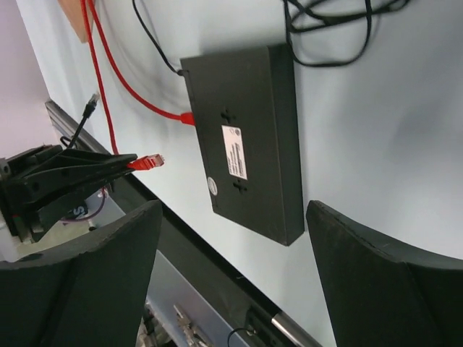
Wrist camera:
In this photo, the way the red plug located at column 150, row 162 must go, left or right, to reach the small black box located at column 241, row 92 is right.
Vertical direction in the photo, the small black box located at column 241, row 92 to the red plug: down.
